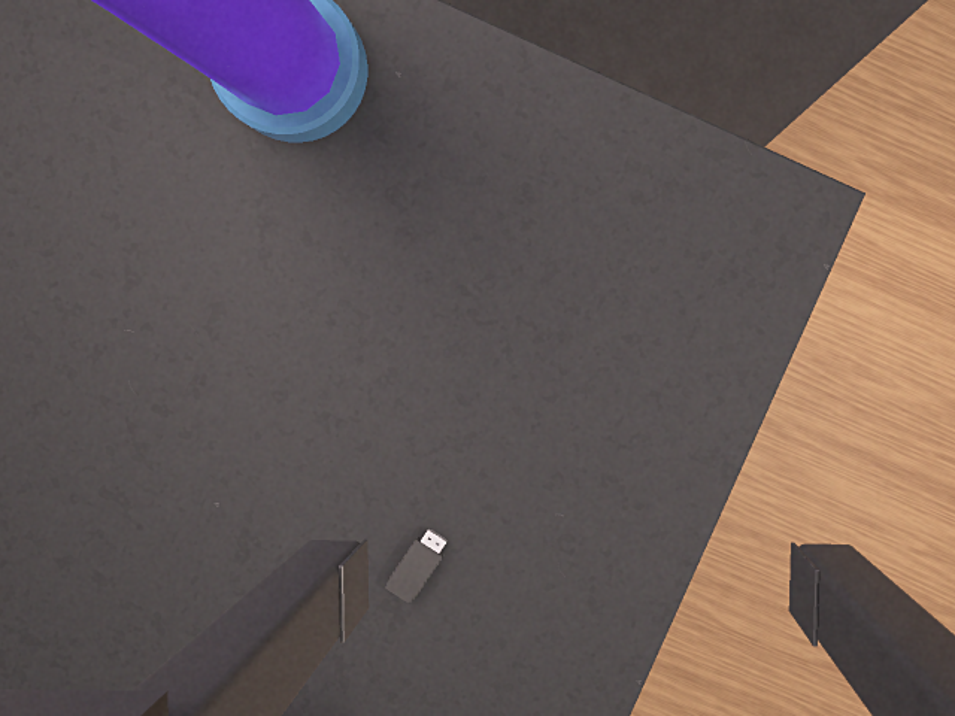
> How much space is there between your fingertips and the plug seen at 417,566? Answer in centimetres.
My estimate: 29.5cm.
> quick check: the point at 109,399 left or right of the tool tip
The answer is left.
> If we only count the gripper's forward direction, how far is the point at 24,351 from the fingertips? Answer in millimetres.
262mm.
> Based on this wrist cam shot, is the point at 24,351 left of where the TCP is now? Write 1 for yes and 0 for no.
1
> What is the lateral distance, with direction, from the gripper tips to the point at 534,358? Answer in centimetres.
It comes to 2.8cm left.
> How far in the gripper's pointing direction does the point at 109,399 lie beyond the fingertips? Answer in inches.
Roughly 10.3in ahead of the tips.
